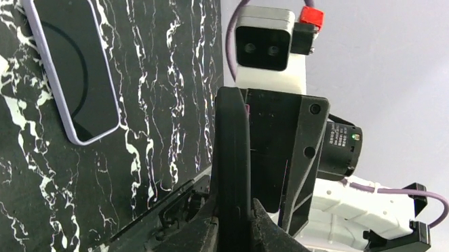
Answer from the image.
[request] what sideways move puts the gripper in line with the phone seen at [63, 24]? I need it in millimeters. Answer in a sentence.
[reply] For the fingers to line up with the phone seen at [63, 24], the hand should shift 171 millimeters to the left.
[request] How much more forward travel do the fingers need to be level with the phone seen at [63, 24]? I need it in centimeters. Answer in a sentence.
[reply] Along the gripper's pointing direction, the phone seen at [63, 24] lies ahead of the fingertips by 20.8 centimeters.
